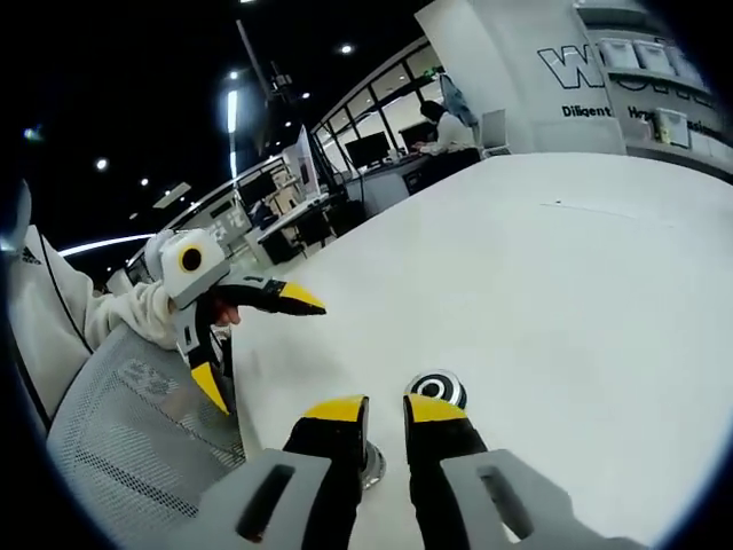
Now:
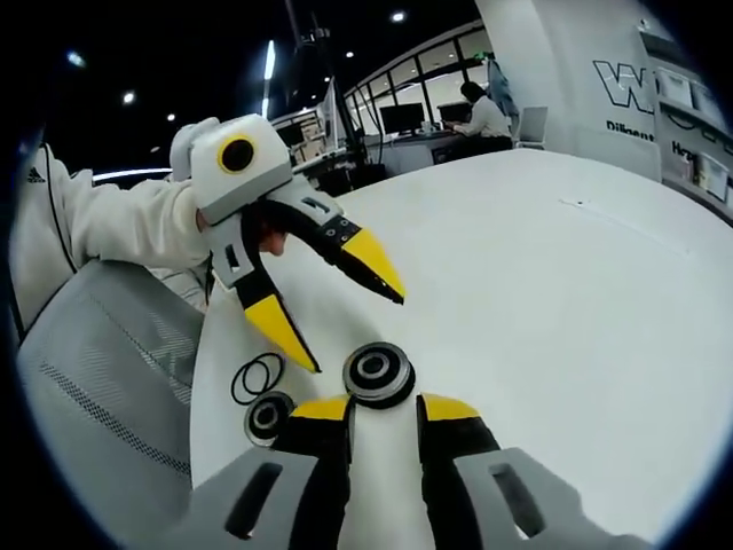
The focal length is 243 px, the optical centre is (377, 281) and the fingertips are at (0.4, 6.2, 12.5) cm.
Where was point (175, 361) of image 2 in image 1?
[208, 427]
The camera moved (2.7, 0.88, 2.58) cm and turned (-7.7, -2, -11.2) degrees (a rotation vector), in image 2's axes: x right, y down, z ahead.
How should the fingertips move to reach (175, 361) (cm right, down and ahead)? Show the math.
In image 1: (208, 427)
Lens distortion: too large to triangulate
Depth: about 20.0 cm
Right of the camera: about -23.7 cm
Down from the camera: about 9.4 cm
Offset = (right, down, depth) - fingertips = (-23.7, 9.4, 20.0) - (0.4, 6.2, 12.5) = (-24.1, 3.2, 7.5) cm
Would the fingertips close on that exact spot? no
